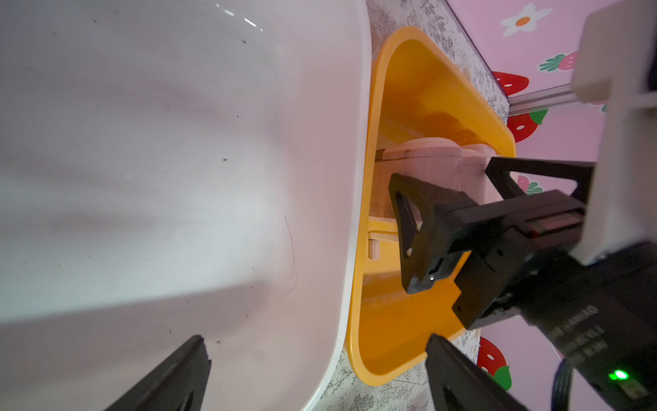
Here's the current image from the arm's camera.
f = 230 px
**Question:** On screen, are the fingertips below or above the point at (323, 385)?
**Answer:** above

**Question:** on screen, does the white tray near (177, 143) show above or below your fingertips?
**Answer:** above

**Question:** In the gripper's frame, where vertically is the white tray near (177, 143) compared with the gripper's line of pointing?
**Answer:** up: 6.1 cm

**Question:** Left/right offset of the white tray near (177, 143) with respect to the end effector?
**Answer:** left: 8.6 cm

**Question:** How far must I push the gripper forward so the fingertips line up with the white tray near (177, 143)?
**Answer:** 7.9 cm

